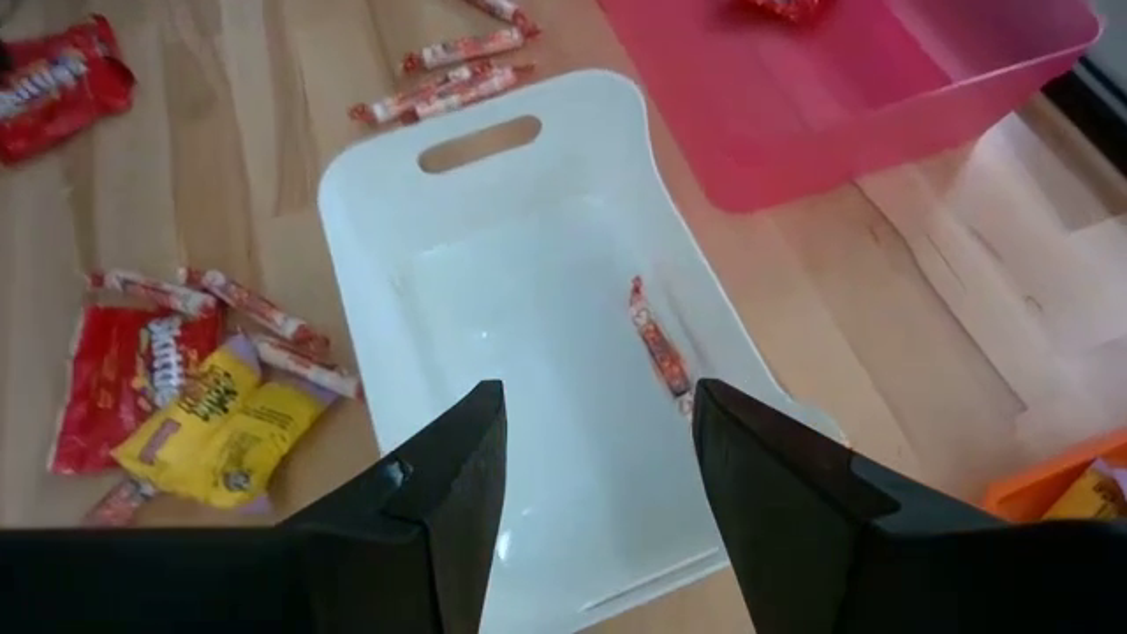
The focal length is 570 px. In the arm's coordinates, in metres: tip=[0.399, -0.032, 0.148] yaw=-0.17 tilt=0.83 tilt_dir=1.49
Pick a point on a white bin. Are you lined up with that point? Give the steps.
White bin: at (511, 280)
Spot straight below the gripper: (618, 515)
Gap right in the picture ≈ -0.050 m
Gap up in the picture ≈ 0.113 m
Picture right, in the arm's axes = (cos(yaw), sin(yaw)) = (cos(-0.17), sin(-0.17)) = (0.986, -0.169)
Picture up, in the arm's axes = (-sin(yaw), cos(yaw)) = (0.169, 0.986)
Move = gap right * picture right + gap up * picture up = -0.050 * (0.986, -0.169) + 0.113 * (0.169, 0.986) = (-0.030, 0.120) m
New position = tip + move = (0.399, -0.032) + (-0.030, 0.120) = (0.369, 0.088) m
Length of the move = sqrt((-0.030)^2 + 0.120^2) = 0.124 m
Lined up (within 0.02 m)? 0.124 >= 0.02, so no
